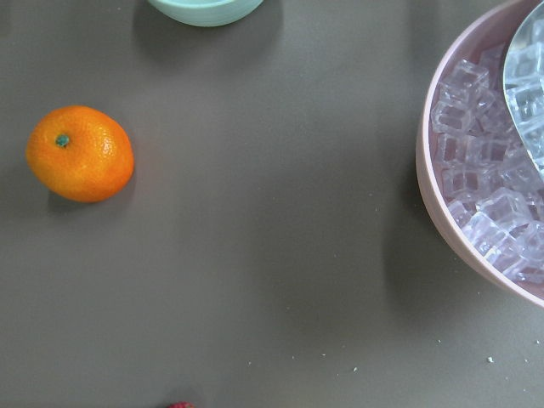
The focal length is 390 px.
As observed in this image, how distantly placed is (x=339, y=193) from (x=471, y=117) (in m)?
0.108

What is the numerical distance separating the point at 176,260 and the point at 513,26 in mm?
280

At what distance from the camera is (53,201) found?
328 millimetres

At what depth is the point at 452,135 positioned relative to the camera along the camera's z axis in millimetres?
288

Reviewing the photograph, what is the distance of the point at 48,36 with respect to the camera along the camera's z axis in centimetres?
36.1

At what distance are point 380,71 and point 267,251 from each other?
0.592 ft

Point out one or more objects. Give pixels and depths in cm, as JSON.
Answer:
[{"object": "small round bright-orange fruit", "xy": [81, 153], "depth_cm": 27.8}]

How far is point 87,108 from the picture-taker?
295mm

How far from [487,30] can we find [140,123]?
0.266m

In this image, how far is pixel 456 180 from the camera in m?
0.292

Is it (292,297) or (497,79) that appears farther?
(292,297)

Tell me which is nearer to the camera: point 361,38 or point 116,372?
point 116,372

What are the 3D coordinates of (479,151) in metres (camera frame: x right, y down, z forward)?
(0.147, -0.036, 0.279)

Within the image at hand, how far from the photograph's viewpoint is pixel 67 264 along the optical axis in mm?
318

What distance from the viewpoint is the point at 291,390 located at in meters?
0.291

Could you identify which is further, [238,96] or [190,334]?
[238,96]

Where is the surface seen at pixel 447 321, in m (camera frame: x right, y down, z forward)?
(0.131, 0.089, 0.295)

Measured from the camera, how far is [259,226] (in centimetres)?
31.6
